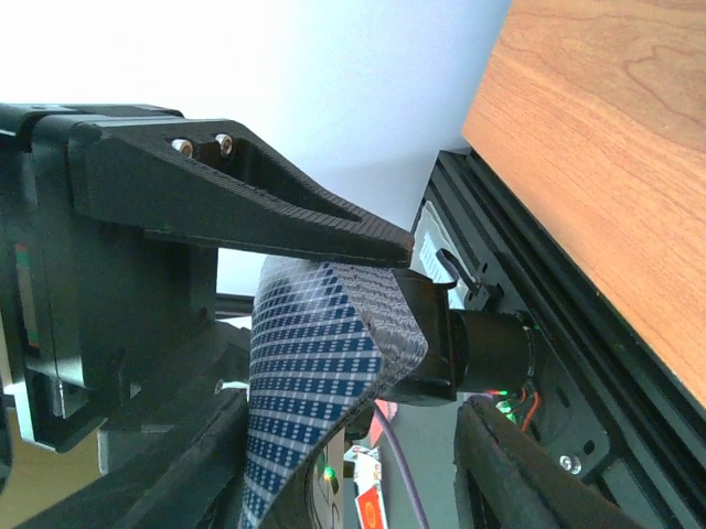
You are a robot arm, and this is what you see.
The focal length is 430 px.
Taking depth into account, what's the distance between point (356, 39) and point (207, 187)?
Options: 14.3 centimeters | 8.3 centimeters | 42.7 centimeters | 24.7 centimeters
42.7 centimeters
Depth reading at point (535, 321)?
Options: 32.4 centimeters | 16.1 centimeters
32.4 centimeters
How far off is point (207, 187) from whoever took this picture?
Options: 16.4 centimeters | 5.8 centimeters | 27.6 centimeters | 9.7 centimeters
9.7 centimeters
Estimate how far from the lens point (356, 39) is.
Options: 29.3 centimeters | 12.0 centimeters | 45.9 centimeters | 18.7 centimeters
45.9 centimeters
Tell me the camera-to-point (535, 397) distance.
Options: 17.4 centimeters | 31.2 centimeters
31.2 centimeters
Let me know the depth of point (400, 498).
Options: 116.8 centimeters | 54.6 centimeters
54.6 centimeters
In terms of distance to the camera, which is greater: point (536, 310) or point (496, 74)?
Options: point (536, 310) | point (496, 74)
point (496, 74)
